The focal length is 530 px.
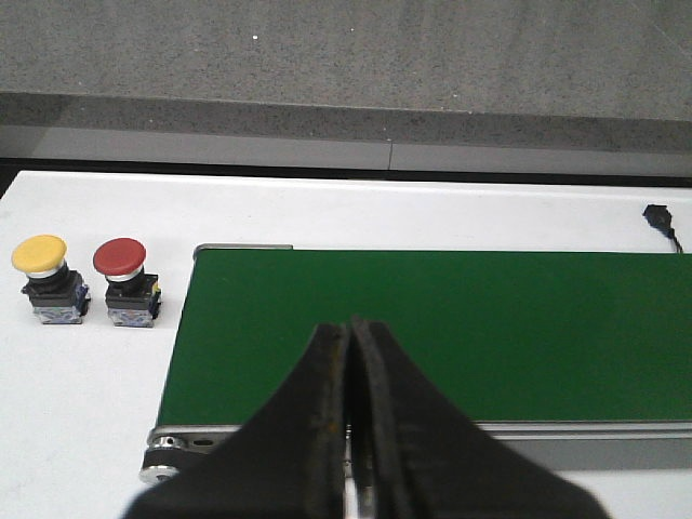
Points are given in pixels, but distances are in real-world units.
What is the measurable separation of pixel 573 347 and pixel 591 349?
13 millimetres

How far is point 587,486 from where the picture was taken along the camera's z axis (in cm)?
37.4

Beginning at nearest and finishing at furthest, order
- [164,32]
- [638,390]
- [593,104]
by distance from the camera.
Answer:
[638,390] < [593,104] < [164,32]

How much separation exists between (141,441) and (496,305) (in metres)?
0.278

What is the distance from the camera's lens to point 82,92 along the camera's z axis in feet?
1.760

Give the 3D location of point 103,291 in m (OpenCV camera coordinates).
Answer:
(-0.219, 0.050, 0.480)

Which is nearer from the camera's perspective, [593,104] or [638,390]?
[638,390]

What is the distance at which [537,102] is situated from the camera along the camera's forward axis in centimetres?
57.4

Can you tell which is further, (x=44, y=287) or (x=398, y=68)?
(x=398, y=68)

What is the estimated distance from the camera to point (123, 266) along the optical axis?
1.327ft

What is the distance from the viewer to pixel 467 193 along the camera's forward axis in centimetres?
60.8

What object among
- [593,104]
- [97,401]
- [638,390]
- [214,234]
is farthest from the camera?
[593,104]

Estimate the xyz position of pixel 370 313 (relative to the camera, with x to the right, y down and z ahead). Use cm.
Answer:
(1.7, 5.7, 39.1)

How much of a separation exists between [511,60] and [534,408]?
0.450 metres

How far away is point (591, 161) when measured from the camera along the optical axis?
610mm

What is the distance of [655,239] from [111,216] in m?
0.569

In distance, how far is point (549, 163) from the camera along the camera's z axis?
61.1 centimetres

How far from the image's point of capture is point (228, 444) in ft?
0.226

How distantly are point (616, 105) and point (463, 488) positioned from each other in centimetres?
61.3

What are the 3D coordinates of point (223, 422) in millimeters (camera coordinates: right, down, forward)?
(-75, 114, 325)

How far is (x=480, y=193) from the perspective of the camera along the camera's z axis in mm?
609

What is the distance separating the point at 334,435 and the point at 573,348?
349 millimetres

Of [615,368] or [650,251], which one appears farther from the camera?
[650,251]
